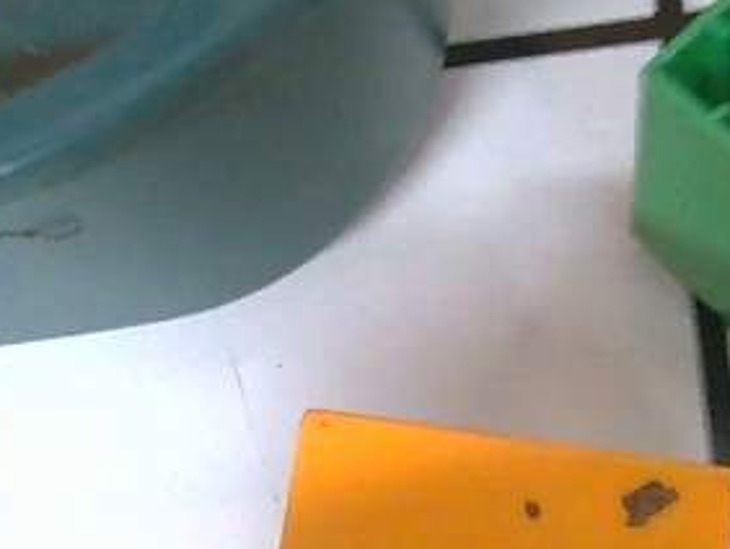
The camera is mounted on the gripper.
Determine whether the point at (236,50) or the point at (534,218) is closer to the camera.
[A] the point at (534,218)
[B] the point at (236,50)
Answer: B
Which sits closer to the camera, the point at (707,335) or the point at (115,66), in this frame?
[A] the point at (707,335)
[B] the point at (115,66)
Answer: B
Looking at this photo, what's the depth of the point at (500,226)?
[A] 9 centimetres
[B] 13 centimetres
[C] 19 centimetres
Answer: B
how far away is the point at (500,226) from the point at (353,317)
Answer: 2 centimetres.
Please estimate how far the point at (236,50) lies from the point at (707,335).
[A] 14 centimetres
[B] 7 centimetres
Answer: B
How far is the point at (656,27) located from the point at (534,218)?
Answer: 3 centimetres.
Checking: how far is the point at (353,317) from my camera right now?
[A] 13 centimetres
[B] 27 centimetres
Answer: A
